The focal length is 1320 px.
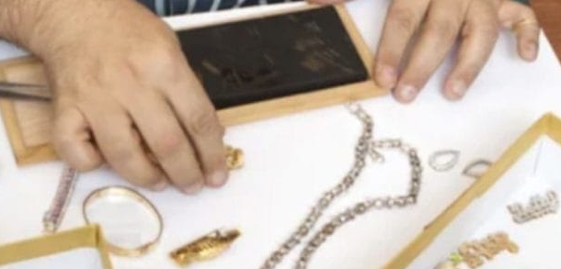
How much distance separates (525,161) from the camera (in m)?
1.06

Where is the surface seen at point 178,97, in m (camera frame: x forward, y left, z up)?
(1.03, 0.08, 0.03)

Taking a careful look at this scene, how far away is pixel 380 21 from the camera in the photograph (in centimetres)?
121

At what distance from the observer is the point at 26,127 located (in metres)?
1.07

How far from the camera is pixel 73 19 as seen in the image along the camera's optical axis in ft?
3.58

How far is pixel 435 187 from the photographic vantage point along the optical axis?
3.52ft

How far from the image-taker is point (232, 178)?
1.07 metres

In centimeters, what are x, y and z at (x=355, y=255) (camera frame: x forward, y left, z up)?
(102, -6, -9)

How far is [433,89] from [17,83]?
0.36 m

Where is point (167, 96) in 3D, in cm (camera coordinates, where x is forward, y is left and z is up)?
(103, 9, 3)

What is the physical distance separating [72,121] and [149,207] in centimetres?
9

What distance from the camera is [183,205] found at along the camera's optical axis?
1.05 metres

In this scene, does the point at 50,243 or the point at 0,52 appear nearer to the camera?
the point at 50,243

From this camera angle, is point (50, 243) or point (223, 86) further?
point (223, 86)

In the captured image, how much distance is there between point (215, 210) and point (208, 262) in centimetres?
5

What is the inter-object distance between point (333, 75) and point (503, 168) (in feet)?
0.62

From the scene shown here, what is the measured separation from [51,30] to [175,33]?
104mm

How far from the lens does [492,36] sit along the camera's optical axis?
1179 mm

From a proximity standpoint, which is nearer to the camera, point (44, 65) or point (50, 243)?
point (50, 243)

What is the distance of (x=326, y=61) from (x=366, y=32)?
0.07 metres

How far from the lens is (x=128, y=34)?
3.48ft
